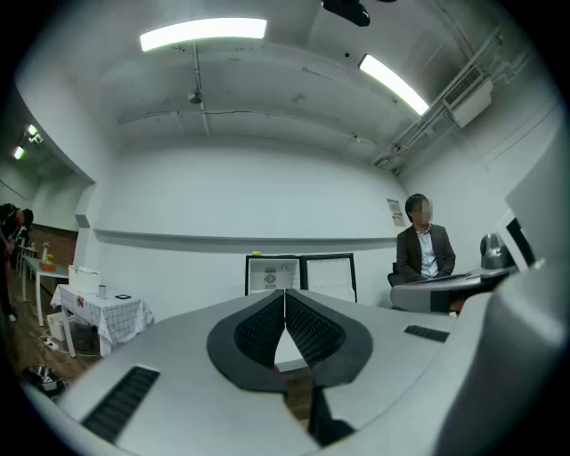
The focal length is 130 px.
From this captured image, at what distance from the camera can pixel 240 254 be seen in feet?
4.671

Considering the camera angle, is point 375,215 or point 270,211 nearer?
point 270,211

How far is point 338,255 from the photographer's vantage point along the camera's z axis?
959 mm

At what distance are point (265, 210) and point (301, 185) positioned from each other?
613 millimetres

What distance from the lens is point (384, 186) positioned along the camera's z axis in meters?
2.293

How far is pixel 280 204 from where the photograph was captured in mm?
1561

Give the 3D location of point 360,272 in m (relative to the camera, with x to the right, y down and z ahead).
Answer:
(1.100, 0.681, 1.694)

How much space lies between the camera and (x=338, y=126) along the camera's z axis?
5.883 ft

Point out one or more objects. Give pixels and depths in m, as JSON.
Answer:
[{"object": "fridge", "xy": [272, 274], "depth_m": 1.096}]

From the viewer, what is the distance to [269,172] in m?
1.680

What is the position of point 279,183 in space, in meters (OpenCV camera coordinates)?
(-0.042, -0.518, 1.652)

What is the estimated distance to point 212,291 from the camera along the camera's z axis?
1227 mm

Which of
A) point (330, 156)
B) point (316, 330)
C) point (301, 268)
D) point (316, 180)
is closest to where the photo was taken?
point (316, 330)

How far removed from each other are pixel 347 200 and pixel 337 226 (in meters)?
0.496

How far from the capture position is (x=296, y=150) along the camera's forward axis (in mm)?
1944

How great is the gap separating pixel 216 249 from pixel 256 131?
176.2 cm

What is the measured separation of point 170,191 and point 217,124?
1.169 m

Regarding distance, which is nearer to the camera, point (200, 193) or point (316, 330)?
point (316, 330)
